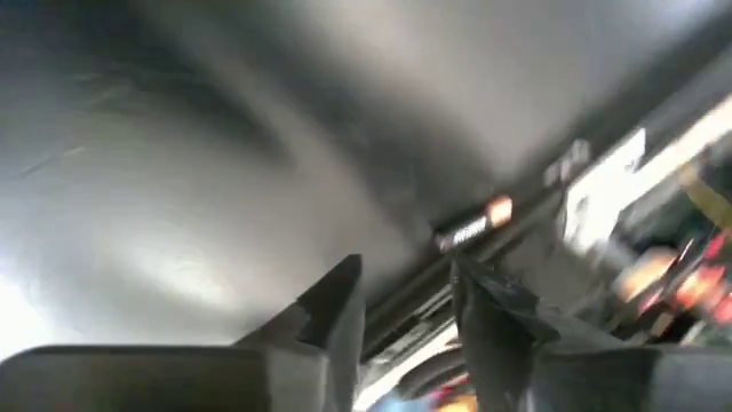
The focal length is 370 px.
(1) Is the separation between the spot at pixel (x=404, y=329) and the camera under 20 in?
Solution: Yes
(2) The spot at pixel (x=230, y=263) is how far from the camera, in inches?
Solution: 5.7 in
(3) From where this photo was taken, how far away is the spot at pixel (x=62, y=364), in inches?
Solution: 1.4 in
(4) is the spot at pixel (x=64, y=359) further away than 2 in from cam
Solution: No
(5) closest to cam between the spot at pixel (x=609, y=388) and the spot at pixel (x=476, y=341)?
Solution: The spot at pixel (x=609, y=388)
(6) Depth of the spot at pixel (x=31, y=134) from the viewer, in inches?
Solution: 3.4 in
